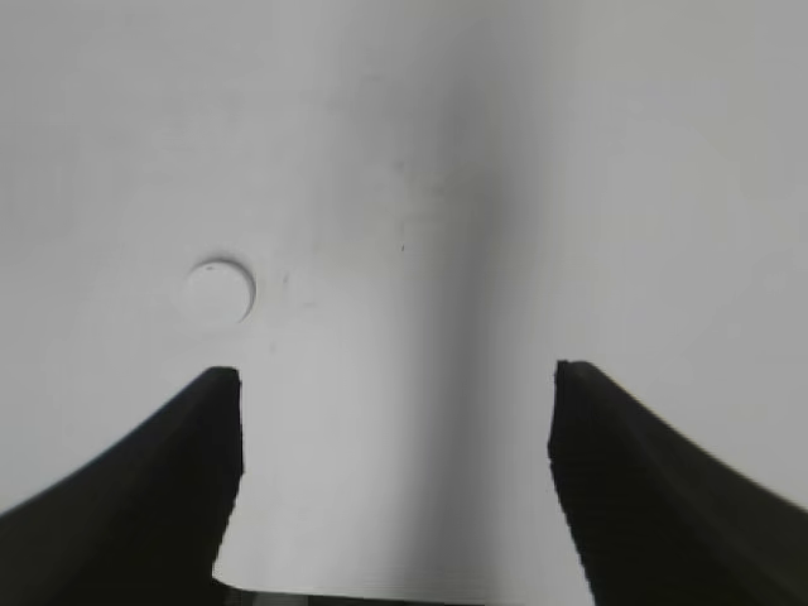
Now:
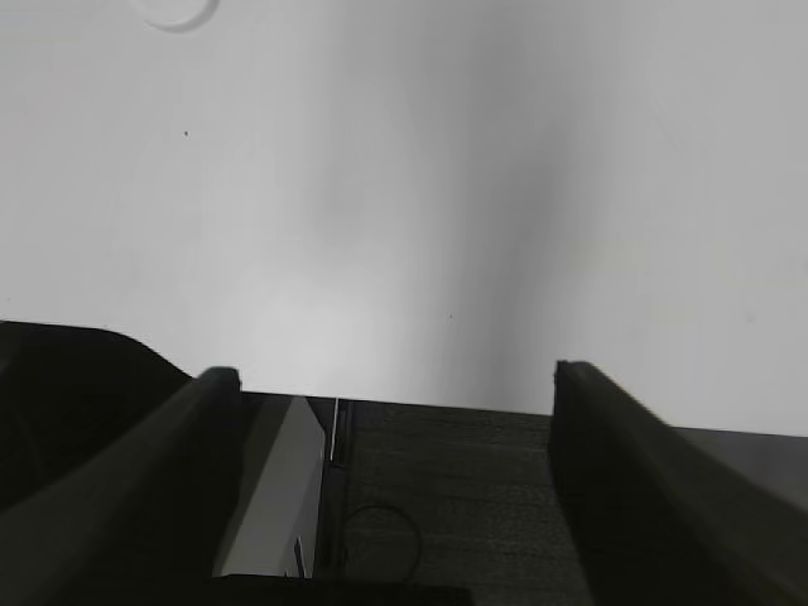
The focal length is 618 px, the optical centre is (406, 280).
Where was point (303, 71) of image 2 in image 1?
[311, 361]
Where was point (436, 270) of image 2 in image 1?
[407, 502]
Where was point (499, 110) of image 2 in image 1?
[453, 386]
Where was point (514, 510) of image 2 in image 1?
out of view
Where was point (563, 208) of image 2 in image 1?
[502, 456]
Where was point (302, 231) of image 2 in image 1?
[306, 474]
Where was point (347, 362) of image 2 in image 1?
[339, 574]
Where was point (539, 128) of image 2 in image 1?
[483, 399]
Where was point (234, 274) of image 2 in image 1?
[253, 507]
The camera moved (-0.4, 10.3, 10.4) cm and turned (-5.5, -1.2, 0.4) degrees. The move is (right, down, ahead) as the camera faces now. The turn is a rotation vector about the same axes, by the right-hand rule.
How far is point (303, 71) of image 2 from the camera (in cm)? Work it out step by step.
Same point in image 1: (311, 361)
Lens distortion: small
Without the rotation = (311, 361) rotated by (5.5, 1.2, -0.4) degrees = (325, 302)
Parallax in y = 302 - 71 = 231 px
Pixels from centre = 302 - 280 = 22 px
Depth = (focal length · move down - pixels from centre · move ahead) / parallax = (618 · 10.3 - 22 · 10.4) / 231 = (6365.4 - 228.8) / 231 = 6136.6 / 231 = 26.6 cm
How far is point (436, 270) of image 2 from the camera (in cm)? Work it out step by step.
Same point in image 1: (407, 502)
Lens distortion: small
Without the rotation = (407, 502) rotated by (5.5, 1.2, -0.4) degrees = (421, 437)
Parallax in y = 437 - 270 = 167 px
Pixels from centre = 437 - 280 = 157 px
Depth = (focal length · move down - pixels from centre · move ahead) / parallax = (618 · 10.3 - 157 · 10.4) / 167 = (6365.4 - 1632.8) / 167 = 4732.6 / 167 = 28.3 cm
